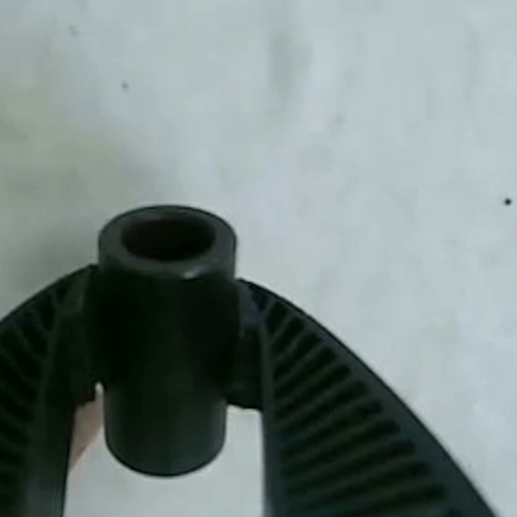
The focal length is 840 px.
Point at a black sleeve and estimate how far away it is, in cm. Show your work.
Position in the image: (165, 355)
Edges: (165, 206), (165, 476)
Size in the image = 476 - 206 = 270 px
True size ≈ 4.1 cm
Distance from the camera = focal length × true size / size in the image = 840 × 4.1 / 270 = 12.8 cm
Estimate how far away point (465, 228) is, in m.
0.147
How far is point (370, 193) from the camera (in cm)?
14.5
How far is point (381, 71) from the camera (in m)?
0.141
